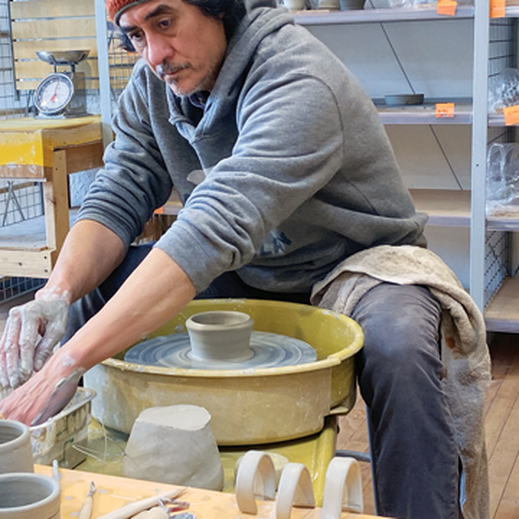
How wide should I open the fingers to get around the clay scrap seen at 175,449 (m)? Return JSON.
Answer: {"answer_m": 0.13}
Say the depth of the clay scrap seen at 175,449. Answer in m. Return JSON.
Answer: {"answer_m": 1.87}
